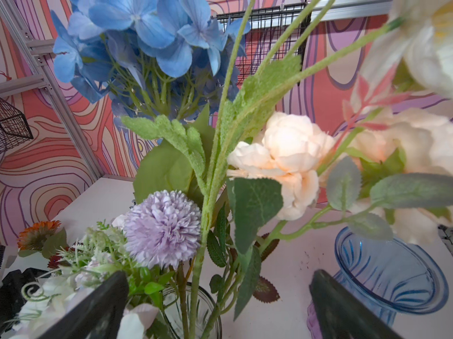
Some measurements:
<question>Hauling the fluffy lilac pompom at pixel (162, 222) over to the broad leaf at pixel (414, 190), which side of the fluffy lilac pompom at pixel (162, 222) is the trailing side, right or left?</question>
<answer>left</answer>
<question>Does dragging the broad leaf at pixel (414, 190) rightward take it away from the middle of the image?</question>
<answer>yes</answer>
